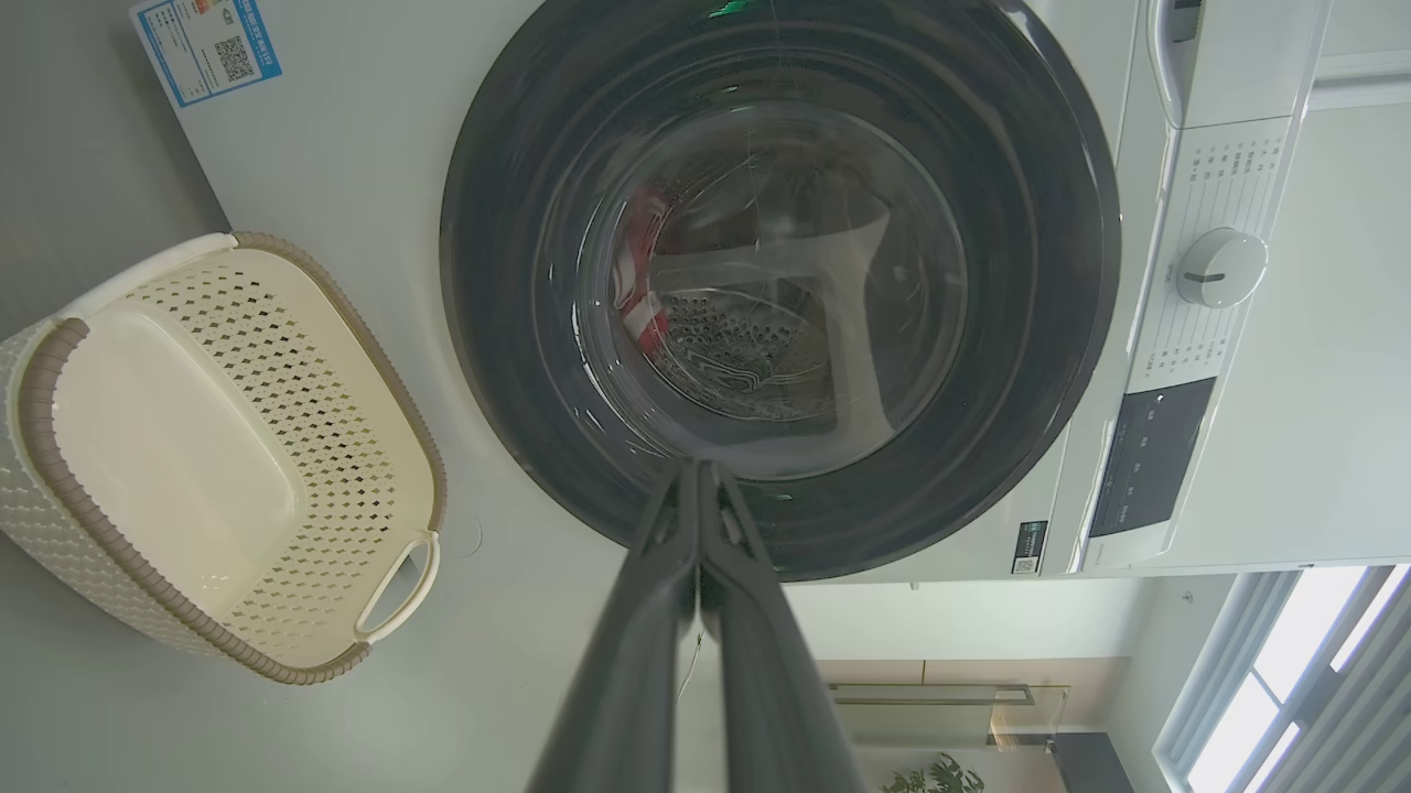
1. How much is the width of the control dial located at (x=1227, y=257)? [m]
Approx. 0.049 meters.
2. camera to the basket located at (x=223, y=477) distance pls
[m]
Approx. 0.433 meters.
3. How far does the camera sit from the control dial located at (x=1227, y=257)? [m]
Approx. 0.321 meters.
